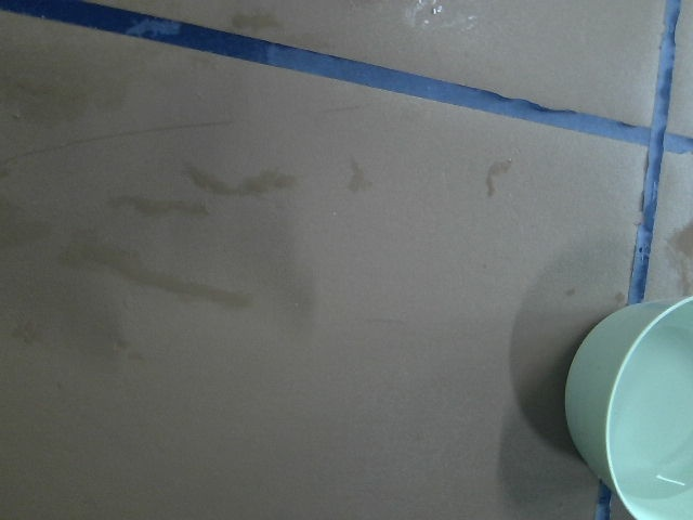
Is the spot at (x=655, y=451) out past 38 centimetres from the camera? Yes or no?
no
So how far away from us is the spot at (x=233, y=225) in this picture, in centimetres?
22.1 centimetres
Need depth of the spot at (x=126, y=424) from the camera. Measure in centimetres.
21.5 centimetres
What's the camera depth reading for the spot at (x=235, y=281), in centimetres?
22.3 centimetres
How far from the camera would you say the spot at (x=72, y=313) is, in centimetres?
20.8 centimetres
